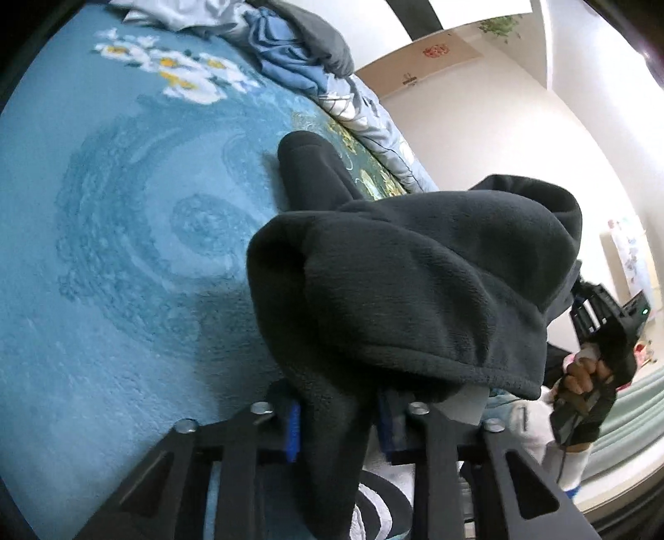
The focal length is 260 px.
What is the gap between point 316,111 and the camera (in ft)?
1.096

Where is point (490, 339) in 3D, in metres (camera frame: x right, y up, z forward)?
(0.057, -0.018, 0.080)

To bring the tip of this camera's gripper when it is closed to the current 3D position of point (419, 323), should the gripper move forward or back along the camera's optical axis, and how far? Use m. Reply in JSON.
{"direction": "back", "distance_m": 0.053}

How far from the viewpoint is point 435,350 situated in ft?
0.254

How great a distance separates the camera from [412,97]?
2.175m

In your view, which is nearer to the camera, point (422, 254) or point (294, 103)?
point (422, 254)

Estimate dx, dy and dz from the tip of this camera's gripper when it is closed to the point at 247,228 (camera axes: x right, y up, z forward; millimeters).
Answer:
(-55, 74, 18)

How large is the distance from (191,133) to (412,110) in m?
2.949

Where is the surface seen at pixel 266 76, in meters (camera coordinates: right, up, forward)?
(-0.094, 0.289, 0.244)

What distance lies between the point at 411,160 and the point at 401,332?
0.721 meters

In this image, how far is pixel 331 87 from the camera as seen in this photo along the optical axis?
36.9 centimetres

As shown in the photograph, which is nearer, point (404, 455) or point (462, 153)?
point (404, 455)

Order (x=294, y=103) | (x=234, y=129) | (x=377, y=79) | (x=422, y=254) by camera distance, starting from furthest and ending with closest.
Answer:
(x=377, y=79)
(x=294, y=103)
(x=234, y=129)
(x=422, y=254)

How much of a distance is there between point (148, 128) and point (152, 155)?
22 millimetres

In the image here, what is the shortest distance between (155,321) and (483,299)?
0.425 ft

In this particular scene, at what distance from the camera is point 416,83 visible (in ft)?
6.946

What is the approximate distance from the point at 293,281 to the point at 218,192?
3.55 inches

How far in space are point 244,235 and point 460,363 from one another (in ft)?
0.436

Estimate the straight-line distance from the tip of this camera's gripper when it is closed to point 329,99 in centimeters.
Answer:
47.5

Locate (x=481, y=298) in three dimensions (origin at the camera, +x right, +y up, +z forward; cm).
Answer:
(5.2, -0.3, 8.1)

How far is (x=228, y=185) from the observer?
145 mm

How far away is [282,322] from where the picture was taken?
3.83 inches

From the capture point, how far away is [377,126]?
48.5cm

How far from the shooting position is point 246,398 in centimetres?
11.0

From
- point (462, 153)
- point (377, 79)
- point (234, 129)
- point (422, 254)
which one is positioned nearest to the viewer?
point (422, 254)

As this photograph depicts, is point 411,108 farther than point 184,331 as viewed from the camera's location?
Yes

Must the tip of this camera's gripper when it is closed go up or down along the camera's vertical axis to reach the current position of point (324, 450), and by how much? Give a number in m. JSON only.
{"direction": "down", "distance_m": 0.027}
